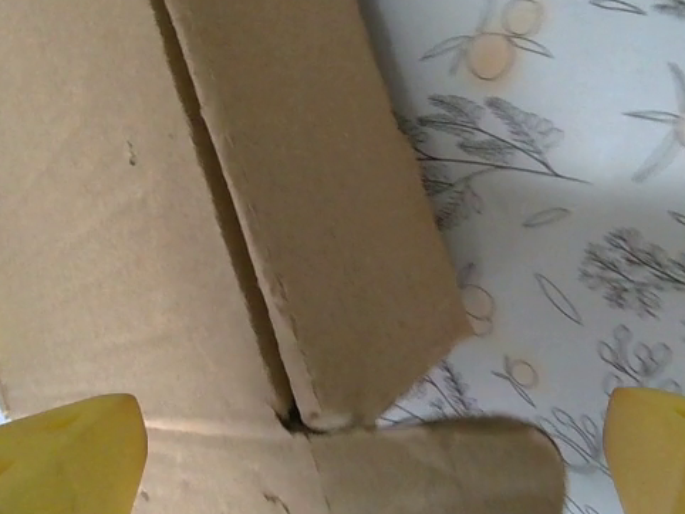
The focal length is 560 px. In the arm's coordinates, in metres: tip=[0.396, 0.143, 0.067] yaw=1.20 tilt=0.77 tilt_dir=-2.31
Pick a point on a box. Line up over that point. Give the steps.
Box: at (80, 149)
Going straight down, the gripper lands at: (375, 416)
Offset right in the image ≈ -0.091 m
Offset up in the image ≈ 0.041 m
Image right, in the arm's axes = (cos(yaw), sin(yaw)) = (cos(1.20), sin(1.20)) = (0.362, 0.932)
Image up, in the arm's axes = (-sin(yaw), cos(yaw)) = (-0.932, 0.362)
Move = offset right × image right + offset up × image up = -0.091 × (0.362, 0.932) + 0.041 × (-0.932, 0.362) = (-0.071, -0.070) m
Goal = tip + move = (0.396, 0.143) + (-0.071, -0.070) = (0.325, 0.073) m
Length of the move = √((-0.071)² + (-0.070)²) = 0.100 m
Lined up before the move (within 0.02 m)? 0.100 ≥ 0.02, so no
